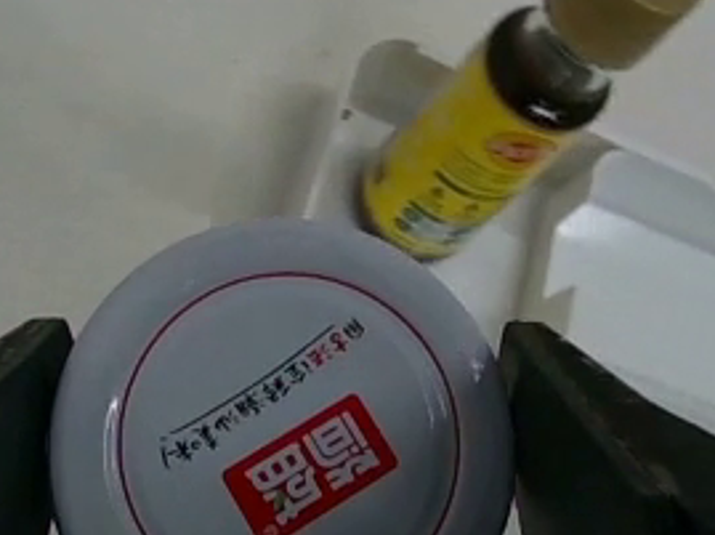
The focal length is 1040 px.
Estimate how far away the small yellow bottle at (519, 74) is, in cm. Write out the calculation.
True size ≈ 3.3 cm
Edge pixels: (484, 41), (577, 128)
Size in the image = √((577 − 484)² + (128 − 41)²) = 127 px
Depth = focal length × true size / size in the image = 1040 × 3.3 / 127 = 27.0 cm
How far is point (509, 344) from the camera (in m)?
0.145
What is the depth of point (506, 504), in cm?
13.4
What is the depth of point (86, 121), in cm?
34.5
